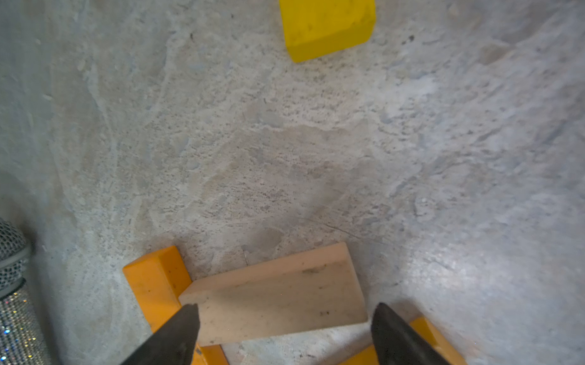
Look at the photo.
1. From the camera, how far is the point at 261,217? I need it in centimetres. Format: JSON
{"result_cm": 10.2}
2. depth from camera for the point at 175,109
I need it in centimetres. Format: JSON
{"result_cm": 10.1}
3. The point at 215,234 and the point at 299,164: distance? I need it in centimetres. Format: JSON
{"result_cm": 5.7}
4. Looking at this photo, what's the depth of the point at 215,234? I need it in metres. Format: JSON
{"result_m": 0.109}
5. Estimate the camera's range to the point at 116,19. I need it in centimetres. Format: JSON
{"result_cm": 9.8}
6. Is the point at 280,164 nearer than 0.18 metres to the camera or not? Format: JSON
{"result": true}
